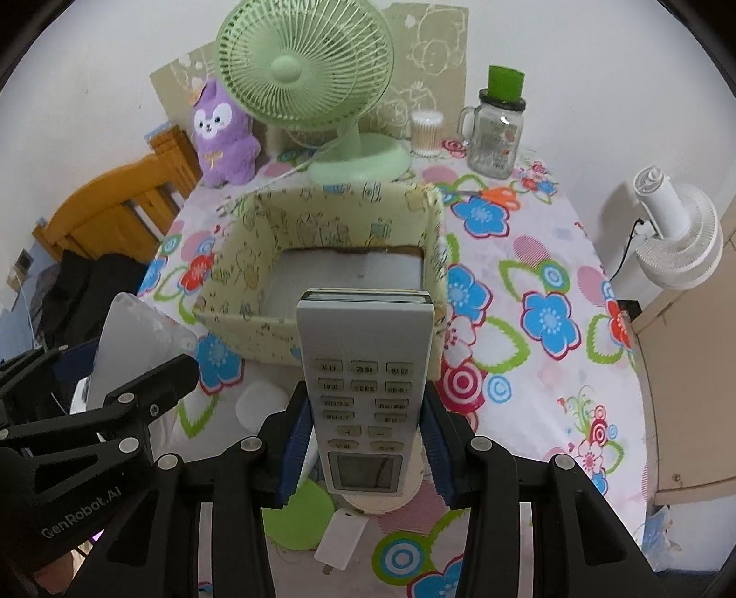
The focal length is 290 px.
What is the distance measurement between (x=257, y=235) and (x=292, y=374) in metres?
0.149

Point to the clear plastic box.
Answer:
(135, 343)

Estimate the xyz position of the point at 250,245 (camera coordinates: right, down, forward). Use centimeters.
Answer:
(-11.9, -5.5, 27.0)

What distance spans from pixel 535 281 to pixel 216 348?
0.379 meters

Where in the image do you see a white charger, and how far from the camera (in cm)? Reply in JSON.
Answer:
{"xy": [340, 539], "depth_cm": 15.7}

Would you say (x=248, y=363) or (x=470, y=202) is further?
(x=470, y=202)

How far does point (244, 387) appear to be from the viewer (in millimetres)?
266

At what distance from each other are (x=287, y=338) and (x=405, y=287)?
0.147 meters

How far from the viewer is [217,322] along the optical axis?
0.201 m

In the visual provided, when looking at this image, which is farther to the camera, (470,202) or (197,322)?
(470,202)

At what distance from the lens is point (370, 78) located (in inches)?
9.58

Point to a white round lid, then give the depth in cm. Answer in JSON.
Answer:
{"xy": [259, 406], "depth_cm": 23.9}

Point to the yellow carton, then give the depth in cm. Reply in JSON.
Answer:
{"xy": [238, 324], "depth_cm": 19.5}

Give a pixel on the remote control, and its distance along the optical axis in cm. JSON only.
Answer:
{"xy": [366, 394], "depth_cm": 9.7}

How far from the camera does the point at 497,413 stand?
8.98 inches

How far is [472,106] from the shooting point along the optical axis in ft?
1.390

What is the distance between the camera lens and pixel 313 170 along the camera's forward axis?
44.0 centimetres

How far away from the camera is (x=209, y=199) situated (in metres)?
0.465

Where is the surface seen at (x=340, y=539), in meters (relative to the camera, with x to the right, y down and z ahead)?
(-0.020, 0.177, 0.157)

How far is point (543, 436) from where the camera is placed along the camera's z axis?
0.209 m

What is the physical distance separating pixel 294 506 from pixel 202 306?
0.617 feet

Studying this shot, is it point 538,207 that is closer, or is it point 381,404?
point 381,404
